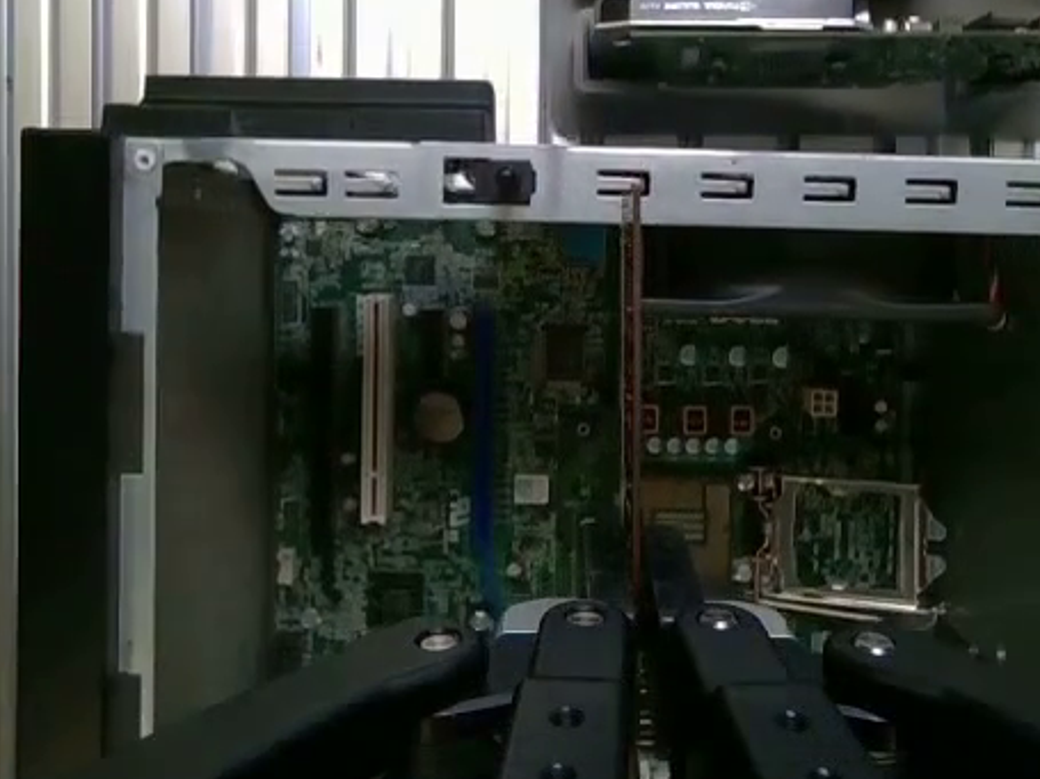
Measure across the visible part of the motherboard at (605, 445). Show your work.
True size ~ 24.9 cm
Opposite edges: (275, 445), (910, 445)
Apparent size = 910 - 275 = 635 px
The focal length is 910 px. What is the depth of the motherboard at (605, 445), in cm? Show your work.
Distance from the camera = focal length * true size / apparent size = 910 * 24.9 / 635 = 35.7 cm
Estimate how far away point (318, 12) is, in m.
0.36
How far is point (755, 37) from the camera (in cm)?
28.6
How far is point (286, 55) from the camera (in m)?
0.36
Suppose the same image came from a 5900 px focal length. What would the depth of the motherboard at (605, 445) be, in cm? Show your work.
Distance from the camera = focal length * true size / apparent size = 5900 * 24.9 / 635 = 231.4 cm
